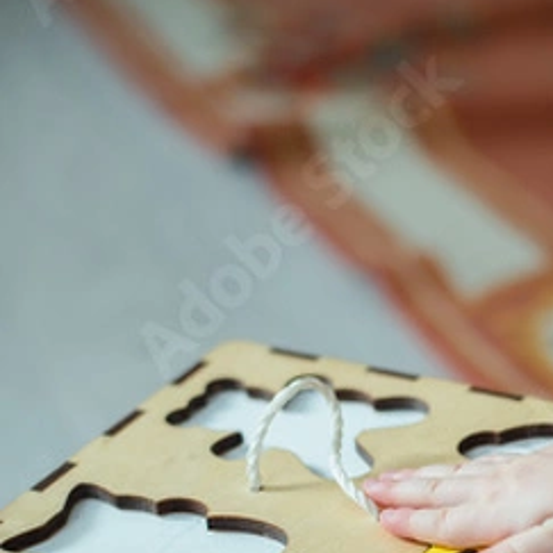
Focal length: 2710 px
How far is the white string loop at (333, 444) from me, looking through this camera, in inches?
It's about 36.2 inches away.
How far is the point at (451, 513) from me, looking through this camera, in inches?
It's about 34.2 inches away.
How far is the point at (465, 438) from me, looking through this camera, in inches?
It's about 36.9 inches away.
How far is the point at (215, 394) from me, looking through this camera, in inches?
It's about 38.6 inches away.
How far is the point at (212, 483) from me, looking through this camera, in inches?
It's about 36.0 inches away.
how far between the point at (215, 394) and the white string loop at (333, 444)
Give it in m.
About 0.079 metres, straight-line.
